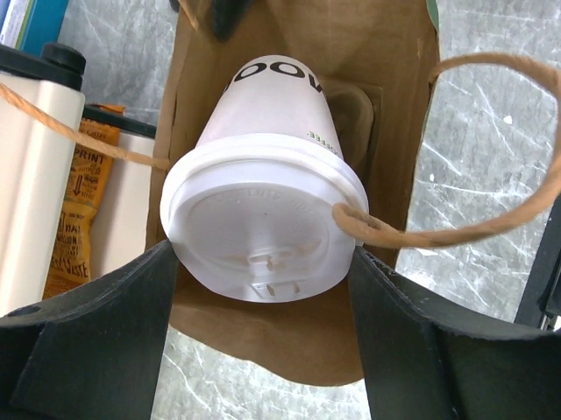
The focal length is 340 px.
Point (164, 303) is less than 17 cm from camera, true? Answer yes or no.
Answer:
yes
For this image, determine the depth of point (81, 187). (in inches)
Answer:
about 15.6 in
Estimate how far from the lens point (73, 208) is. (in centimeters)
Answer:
about 39.0 cm
